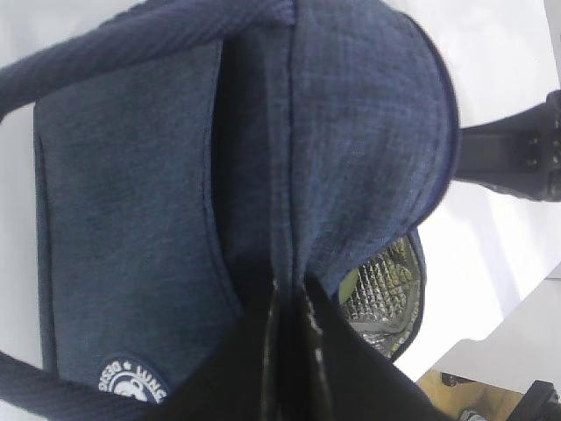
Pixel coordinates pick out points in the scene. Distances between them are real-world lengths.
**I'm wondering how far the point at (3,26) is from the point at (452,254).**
0.435 m

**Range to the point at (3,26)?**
0.220 m

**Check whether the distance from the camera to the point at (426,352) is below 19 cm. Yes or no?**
no

